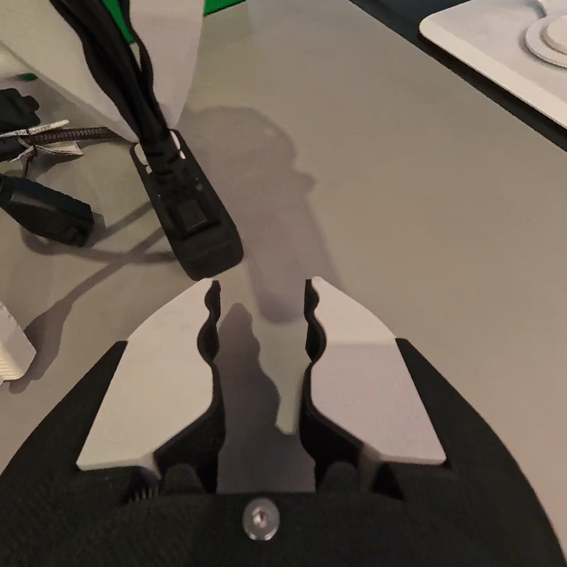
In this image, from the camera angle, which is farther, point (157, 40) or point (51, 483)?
point (157, 40)

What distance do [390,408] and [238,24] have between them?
42.5 centimetres

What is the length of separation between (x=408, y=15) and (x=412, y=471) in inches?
16.44

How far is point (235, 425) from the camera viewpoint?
14.7cm

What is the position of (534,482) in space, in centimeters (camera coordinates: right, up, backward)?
(10.1, -8.1, -13.0)

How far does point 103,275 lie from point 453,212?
8.84 inches

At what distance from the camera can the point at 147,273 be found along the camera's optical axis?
19.5 centimetres

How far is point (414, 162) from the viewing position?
0.752ft

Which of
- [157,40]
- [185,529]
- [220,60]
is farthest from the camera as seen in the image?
[220,60]

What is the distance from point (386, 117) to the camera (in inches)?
10.11

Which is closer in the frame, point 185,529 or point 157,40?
point 185,529

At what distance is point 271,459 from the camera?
13.9 centimetres

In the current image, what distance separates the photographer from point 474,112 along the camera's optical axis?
25.2 centimetres

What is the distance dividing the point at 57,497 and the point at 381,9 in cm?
45.3

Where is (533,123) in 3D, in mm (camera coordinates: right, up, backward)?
(176, 111, -241)

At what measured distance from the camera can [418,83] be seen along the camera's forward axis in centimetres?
27.5

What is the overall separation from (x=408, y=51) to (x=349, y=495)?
1.185 feet

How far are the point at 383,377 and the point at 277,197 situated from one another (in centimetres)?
16.6

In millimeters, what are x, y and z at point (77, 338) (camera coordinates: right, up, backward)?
(-120, -33, -175)

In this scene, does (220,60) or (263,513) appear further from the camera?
(220,60)

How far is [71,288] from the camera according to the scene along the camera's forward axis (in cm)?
19.4

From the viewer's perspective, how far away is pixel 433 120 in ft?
0.823

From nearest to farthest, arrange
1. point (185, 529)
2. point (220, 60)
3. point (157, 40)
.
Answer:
1. point (185, 529)
2. point (157, 40)
3. point (220, 60)
